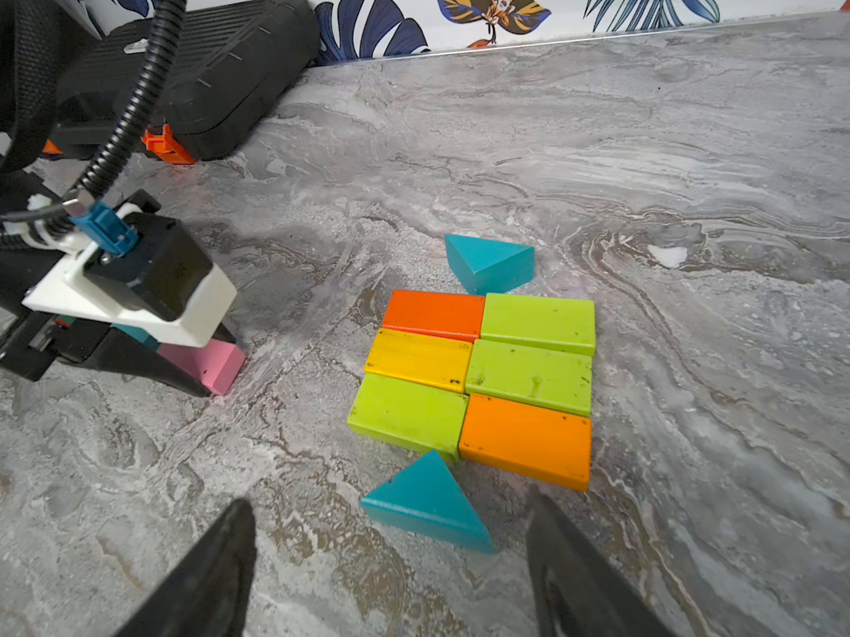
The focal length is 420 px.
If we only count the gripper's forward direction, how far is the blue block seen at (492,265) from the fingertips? 16.9 centimetres.
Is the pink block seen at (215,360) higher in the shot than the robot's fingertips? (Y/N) Y.
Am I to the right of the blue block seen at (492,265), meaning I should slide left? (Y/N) N.
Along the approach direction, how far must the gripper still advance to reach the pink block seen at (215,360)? 15.9 centimetres.
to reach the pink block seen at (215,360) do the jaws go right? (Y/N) N.
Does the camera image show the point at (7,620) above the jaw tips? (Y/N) N.
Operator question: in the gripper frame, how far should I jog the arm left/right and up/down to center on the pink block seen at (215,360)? 11.8 centimetres left, 7.6 centimetres down.
